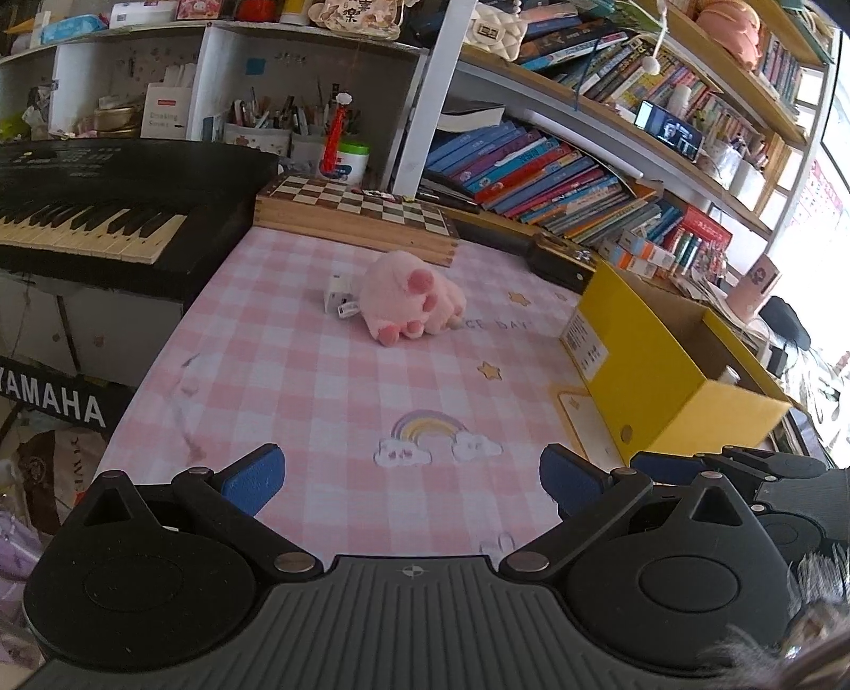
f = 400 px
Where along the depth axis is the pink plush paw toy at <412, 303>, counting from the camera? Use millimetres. 348 mm
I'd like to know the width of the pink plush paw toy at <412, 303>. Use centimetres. 9.3 cm
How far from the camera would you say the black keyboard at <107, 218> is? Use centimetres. 38.3 cm
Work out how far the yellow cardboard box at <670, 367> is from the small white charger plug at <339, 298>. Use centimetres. 31.5 cm
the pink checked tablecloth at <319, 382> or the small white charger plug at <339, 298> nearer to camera the pink checked tablecloth
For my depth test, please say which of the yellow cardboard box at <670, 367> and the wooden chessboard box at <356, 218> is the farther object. the wooden chessboard box
